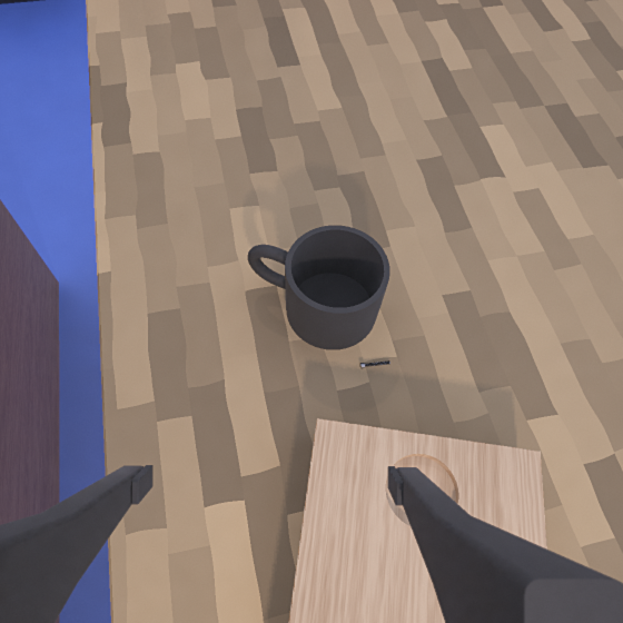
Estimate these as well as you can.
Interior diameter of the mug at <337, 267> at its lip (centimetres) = 6.6cm
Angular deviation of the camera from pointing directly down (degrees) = 29 degrees
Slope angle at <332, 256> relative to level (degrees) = 89 degrees
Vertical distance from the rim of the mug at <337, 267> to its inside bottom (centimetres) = 5.8cm
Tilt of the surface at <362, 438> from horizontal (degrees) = 0 degrees
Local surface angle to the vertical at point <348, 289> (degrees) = 90 degrees
